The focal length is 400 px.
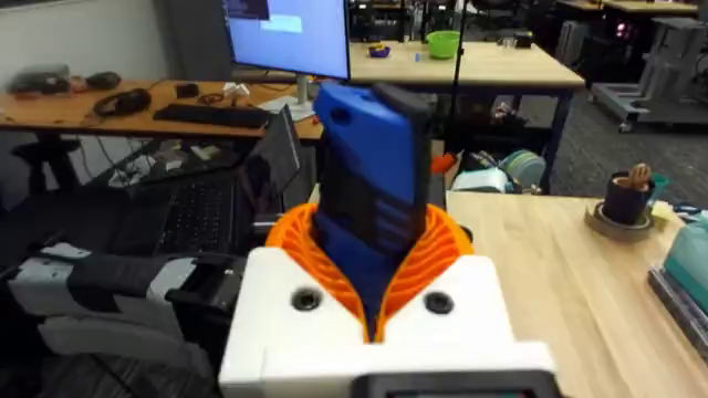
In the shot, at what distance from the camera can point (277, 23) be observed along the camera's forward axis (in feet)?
5.11

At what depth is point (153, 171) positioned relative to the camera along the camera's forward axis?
7.949 ft

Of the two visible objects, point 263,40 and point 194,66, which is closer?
point 263,40

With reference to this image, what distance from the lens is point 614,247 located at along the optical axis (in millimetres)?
776

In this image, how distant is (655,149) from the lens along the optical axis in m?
3.35

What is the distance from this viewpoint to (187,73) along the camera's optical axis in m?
2.98

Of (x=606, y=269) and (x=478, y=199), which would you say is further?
(x=478, y=199)

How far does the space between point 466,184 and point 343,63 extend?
2.372 feet

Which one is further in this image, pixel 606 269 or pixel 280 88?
pixel 280 88

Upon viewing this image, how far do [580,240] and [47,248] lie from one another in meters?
0.85

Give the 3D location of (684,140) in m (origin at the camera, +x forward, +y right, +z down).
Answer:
(3.513, 2.831, -0.454)

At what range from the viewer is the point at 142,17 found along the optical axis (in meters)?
2.63

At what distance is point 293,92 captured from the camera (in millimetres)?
1782

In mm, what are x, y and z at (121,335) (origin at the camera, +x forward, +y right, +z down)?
(414, -244, 147)

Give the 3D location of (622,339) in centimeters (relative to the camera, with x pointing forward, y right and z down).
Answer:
(58.7, 38.3, 21.5)

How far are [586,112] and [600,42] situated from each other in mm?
977

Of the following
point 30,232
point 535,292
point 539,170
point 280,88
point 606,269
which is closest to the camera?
point 535,292

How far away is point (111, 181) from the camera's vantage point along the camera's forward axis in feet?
7.51

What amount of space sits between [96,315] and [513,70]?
2.34m

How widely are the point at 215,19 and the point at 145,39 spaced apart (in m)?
0.47

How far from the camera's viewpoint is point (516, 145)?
7.695 feet

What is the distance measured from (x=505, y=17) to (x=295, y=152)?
5394 mm

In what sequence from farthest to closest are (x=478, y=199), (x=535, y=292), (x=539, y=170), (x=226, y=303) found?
(x=539, y=170) → (x=478, y=199) → (x=535, y=292) → (x=226, y=303)
